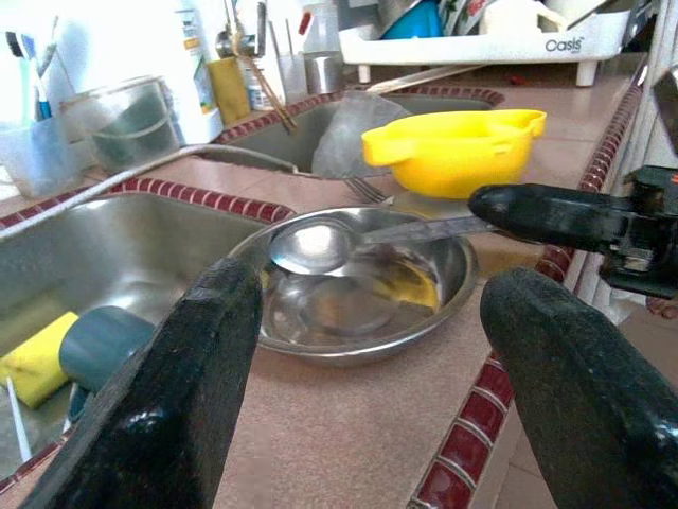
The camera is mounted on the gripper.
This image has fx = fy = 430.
The picture puts point (260, 424) at a depth of 0.190 m.
Point (25, 343) lies at roughly 0.454 m from the camera.
Comparing how far point (440, 30) and point (360, 383) are from the camera, the nearer is point (360, 383).
Point (220, 24) and point (403, 395) differ in depth, and the closer of them is point (403, 395).
The range from the camera to point (324, 35) is 0.800 m.
Going straight from point (403, 395) to point (324, 35) covers 0.770 m.
The estimated distance from point (220, 24) to point (360, 383) is 0.669 m.
